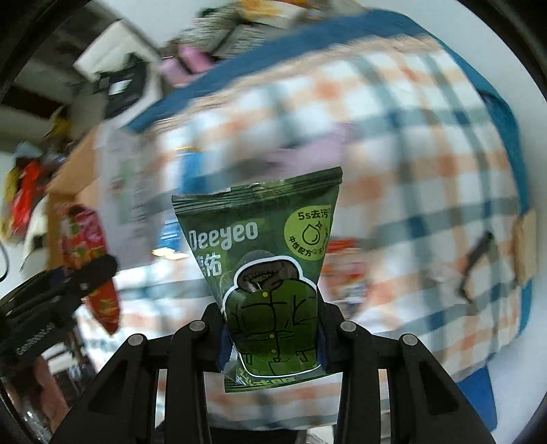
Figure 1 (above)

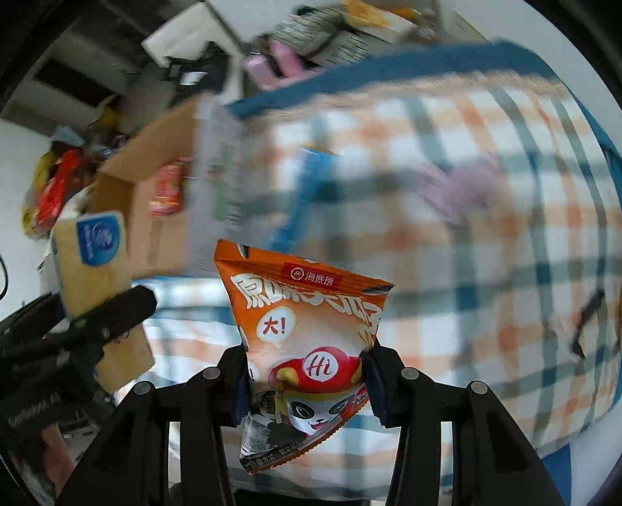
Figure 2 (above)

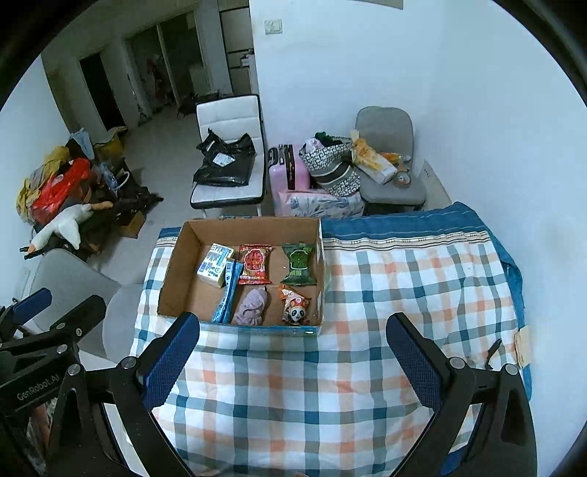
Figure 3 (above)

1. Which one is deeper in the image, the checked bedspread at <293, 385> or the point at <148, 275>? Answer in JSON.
{"value": "point at <148, 275>"}
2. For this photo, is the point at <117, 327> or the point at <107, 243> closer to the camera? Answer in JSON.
{"value": "point at <117, 327>"}
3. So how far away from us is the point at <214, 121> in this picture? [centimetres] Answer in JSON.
{"value_cm": 118}
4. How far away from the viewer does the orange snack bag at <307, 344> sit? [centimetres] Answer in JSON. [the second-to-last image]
{"value_cm": 8}
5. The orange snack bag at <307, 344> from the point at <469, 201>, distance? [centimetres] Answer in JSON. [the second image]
{"value_cm": 25}
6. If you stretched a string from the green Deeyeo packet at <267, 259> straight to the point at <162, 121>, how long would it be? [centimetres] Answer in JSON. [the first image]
{"value_cm": 28}
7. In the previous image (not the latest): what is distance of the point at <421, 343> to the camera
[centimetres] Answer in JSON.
{"value_cm": 23}
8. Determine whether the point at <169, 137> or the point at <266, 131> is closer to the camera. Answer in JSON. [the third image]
{"value": "point at <266, 131>"}
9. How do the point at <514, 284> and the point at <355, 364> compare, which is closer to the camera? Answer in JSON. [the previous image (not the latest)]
{"value": "point at <355, 364>"}
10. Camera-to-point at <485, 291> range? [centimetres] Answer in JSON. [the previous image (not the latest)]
{"value_cm": 21}
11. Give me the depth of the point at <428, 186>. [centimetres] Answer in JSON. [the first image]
{"value_cm": 16}
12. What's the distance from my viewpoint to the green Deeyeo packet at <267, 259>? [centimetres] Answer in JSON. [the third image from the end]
{"value_cm": 8}
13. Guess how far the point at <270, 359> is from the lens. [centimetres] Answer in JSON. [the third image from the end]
{"value_cm": 8}
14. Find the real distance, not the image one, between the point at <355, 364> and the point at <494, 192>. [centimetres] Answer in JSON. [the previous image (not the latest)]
{"value_cm": 26}
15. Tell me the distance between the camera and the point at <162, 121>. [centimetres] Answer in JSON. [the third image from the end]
{"value_cm": 24}
